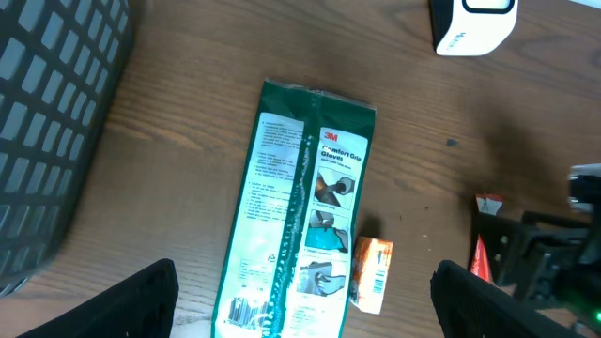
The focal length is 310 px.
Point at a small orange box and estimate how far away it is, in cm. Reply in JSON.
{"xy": [372, 257], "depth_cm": 32.1}
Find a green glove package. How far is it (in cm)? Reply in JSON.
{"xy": [283, 294], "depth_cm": 31.1}
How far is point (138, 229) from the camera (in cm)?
34.4
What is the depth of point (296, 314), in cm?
31.2
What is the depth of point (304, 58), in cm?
40.2
